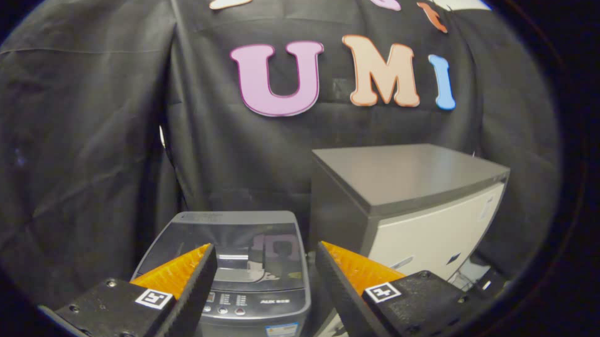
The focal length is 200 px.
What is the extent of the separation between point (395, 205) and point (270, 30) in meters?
0.564

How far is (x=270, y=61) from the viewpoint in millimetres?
470

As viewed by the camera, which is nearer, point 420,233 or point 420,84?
point 420,233

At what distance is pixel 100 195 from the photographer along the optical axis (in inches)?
9.21

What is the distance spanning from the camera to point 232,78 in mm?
477

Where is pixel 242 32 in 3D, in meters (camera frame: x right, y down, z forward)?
(-0.140, -0.434, 0.424)

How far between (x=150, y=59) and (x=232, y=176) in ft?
1.458

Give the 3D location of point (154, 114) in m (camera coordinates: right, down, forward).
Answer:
(-0.369, -0.164, 0.408)

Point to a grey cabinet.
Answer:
(411,207)

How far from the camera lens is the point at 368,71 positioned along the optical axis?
20.04 inches

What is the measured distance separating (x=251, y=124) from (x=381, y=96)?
39.4 cm

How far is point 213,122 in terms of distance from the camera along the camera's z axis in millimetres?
504

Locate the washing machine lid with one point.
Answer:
[231, 244]

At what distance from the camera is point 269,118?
52.5 centimetres

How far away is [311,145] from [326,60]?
0.928ft

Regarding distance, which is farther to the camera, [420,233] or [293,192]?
[293,192]

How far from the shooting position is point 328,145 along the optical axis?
0.562m

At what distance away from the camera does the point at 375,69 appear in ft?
1.670

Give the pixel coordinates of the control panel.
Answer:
(231,304)

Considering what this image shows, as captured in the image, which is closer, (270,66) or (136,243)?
(136,243)
